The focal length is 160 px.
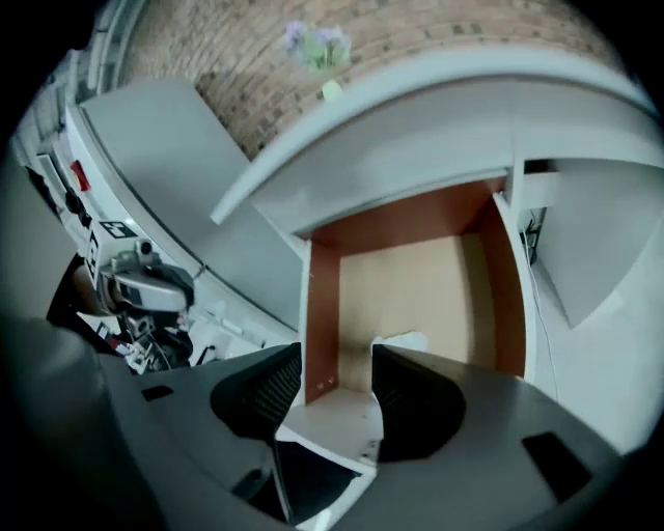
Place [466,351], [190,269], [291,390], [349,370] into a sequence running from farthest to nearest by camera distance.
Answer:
[190,269], [349,370], [466,351], [291,390]

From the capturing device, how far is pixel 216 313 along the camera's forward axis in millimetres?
641

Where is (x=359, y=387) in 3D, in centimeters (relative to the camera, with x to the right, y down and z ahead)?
(4.9, 23.9, 26.0)

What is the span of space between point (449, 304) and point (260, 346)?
930 millimetres

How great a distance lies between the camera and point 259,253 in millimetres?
518

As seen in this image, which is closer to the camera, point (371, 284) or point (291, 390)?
point (291, 390)

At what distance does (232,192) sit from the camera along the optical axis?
0.465ft

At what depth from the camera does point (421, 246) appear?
276 mm

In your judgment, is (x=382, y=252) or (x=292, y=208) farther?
(x=382, y=252)

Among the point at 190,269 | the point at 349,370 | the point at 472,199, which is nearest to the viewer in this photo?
the point at 472,199

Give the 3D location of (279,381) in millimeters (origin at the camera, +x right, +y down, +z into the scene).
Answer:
(-28, 60, 68)

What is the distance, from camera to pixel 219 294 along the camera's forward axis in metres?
0.486

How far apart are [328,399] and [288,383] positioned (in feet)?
0.755

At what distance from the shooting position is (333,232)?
0.261 metres

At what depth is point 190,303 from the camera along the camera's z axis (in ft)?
0.418

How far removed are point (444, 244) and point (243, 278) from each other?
2.034ft

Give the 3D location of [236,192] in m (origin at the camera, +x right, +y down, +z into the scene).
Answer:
(-0.104, -0.077, 0.140)

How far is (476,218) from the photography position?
19.1 cm

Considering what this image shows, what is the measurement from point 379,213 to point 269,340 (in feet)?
2.660

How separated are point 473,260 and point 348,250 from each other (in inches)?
9.36

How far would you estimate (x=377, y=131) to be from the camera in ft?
0.393

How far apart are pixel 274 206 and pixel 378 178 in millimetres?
152
